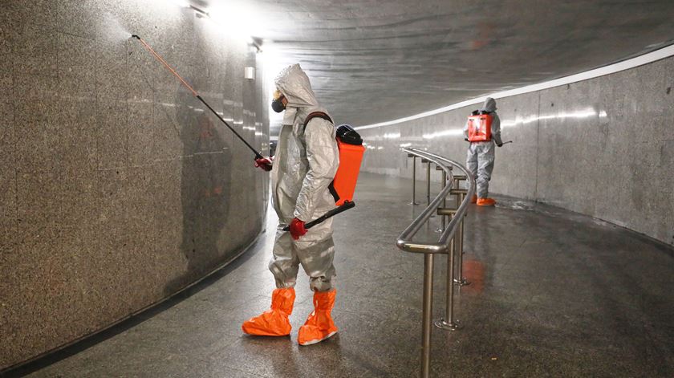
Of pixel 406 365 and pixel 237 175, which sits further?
pixel 237 175

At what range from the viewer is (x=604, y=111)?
24.4 feet

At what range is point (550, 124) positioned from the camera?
30.6ft

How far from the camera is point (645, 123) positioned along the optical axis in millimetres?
6262

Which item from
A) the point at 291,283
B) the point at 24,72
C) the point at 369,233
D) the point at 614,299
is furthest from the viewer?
the point at 369,233

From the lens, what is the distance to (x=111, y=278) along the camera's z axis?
3127 mm

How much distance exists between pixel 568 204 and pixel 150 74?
26.1 feet

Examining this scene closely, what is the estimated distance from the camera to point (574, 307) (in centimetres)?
369

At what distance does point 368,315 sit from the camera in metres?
3.52

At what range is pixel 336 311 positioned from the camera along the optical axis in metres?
3.60

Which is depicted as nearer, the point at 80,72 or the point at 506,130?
the point at 80,72

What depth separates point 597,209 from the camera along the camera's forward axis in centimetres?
773

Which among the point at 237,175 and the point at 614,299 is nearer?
the point at 614,299

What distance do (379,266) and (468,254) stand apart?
3.95 feet

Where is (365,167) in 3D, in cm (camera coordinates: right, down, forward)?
(158, -120, 2541)

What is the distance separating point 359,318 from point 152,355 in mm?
1451

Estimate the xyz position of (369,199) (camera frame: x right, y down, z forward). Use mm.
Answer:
(797, 256, 11227)

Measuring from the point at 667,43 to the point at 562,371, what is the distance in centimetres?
505

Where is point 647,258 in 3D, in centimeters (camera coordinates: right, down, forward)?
(350, 79, 515)

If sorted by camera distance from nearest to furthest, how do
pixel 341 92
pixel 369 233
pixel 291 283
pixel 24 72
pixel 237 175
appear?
pixel 24 72, pixel 291 283, pixel 237 175, pixel 369 233, pixel 341 92

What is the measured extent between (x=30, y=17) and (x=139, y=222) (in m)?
1.49

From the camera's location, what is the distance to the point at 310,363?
276 cm

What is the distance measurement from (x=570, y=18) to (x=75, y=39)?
4.60m
